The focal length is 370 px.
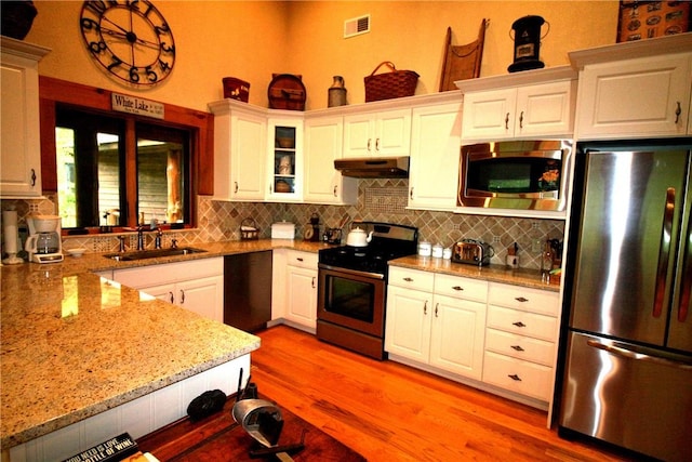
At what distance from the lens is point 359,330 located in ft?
10.9

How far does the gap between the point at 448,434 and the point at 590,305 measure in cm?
115

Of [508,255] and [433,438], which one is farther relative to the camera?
[508,255]

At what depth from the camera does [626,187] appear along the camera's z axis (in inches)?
78.8

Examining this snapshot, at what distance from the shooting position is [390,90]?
3387mm

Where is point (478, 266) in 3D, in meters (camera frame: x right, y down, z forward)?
(1.09, 0.29, 3.01)

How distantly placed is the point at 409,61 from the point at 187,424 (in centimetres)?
361

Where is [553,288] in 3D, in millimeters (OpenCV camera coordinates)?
(1335, 370, 2357)

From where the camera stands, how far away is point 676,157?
6.17 feet

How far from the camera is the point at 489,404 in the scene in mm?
2609

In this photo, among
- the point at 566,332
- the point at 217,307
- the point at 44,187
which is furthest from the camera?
the point at 217,307

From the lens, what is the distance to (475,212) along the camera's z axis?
2809 mm

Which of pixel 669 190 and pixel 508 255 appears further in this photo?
pixel 508 255

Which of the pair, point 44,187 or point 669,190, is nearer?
point 669,190

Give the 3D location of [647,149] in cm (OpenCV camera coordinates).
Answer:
(167, -45, 203)

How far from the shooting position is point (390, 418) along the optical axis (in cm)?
241

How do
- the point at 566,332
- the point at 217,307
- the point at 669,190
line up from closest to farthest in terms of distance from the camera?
the point at 669,190
the point at 566,332
the point at 217,307

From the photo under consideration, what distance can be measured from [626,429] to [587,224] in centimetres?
117

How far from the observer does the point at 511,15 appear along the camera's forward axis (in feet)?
10.1

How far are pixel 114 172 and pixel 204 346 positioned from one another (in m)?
2.74

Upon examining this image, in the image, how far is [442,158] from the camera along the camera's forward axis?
10.1 ft

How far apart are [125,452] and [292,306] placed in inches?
117

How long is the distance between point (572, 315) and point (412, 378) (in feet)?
4.25
